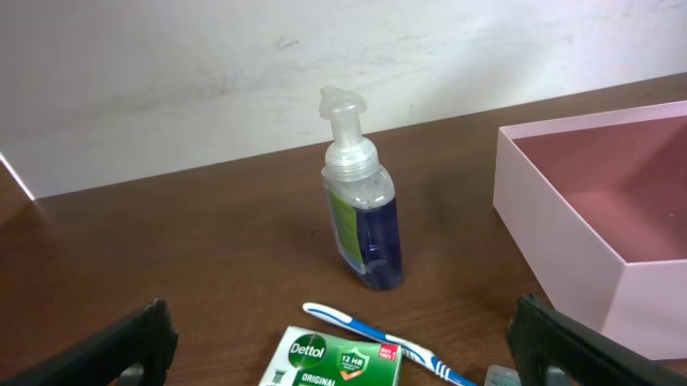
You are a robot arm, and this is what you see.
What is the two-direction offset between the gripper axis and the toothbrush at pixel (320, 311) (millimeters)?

left: 20 millimeters, down: 148 millimeters

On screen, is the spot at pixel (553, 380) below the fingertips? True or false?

true

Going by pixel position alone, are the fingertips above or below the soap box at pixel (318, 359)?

above

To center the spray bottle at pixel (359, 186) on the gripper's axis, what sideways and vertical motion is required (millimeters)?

right: 11 millimeters, down: 37 millimeters

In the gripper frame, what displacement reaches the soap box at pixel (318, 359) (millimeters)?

left: 17 millimeters, down: 132 millimeters, forward: 91 millimeters

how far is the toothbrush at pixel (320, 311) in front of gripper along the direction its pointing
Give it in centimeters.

15.1 centimeters

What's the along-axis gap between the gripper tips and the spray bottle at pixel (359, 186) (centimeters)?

16.6 centimeters

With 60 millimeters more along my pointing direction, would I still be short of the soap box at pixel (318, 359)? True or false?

true

